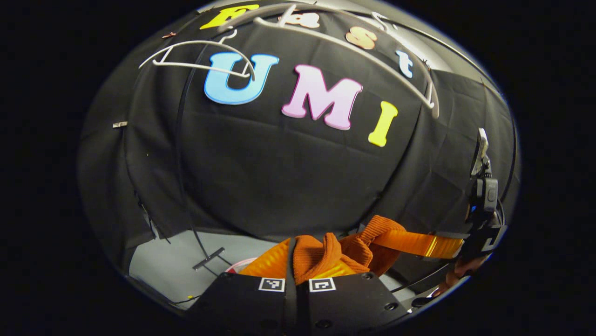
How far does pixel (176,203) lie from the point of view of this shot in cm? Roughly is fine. 72
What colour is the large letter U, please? The large letter U is light blue.
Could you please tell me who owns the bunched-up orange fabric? I'm afraid I can't tell who owns the orange fabric from the photo.
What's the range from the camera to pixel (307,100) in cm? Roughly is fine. 61
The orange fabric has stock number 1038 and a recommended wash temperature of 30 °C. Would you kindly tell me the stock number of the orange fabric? The stock number of the orange fabric is 1038.
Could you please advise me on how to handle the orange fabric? Grip a fold of the fabric gently and lift it slowly so that it doesn't snag or slip.
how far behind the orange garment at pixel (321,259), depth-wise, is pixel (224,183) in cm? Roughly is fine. 60
